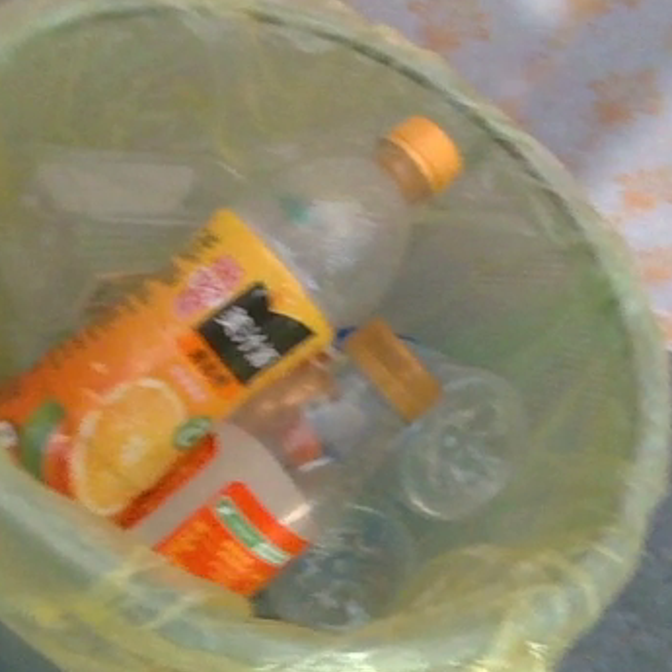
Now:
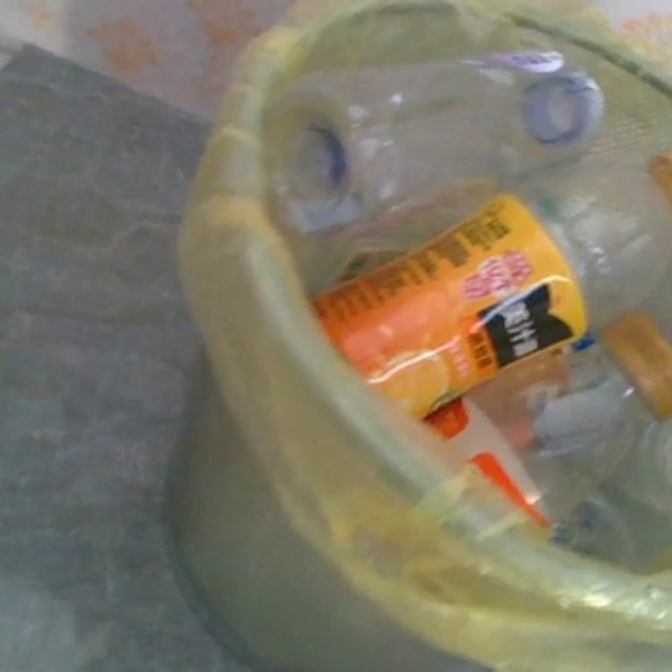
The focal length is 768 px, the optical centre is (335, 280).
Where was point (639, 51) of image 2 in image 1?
[394, 40]
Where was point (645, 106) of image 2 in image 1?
[403, 98]
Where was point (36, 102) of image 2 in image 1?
out of view
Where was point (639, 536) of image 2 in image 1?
[418, 542]
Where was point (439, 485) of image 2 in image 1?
[109, 574]
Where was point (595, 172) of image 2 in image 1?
[334, 180]
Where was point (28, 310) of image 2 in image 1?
out of view
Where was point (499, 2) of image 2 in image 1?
out of view
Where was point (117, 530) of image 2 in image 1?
out of view
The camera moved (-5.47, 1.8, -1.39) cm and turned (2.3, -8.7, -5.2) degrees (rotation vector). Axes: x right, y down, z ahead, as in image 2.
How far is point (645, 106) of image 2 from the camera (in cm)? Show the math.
Same point in image 1: (403, 98)
Lens distortion: small
Corrected for the turn = (403, 98) rotated by (-2.3, 8.7, 5.2) degrees = (537, 138)
Parallax in x = 537 − 645 = -108 px
Pixels from centre = 537 − 335 = 202 px
Depth = (focal length × move right − pixels from centre × move ahead) / parallax = (768 × (-5.47) − 202 × (-1.39)) / (-108) = (-4200.96 − (-280.78)) / (-108) = -3920.18 / (-108) = 36.3 cm
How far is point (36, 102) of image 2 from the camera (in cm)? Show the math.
Same point in image 1: out of view, so can't triangulate
Depth by eye ≈ 59.1 cm
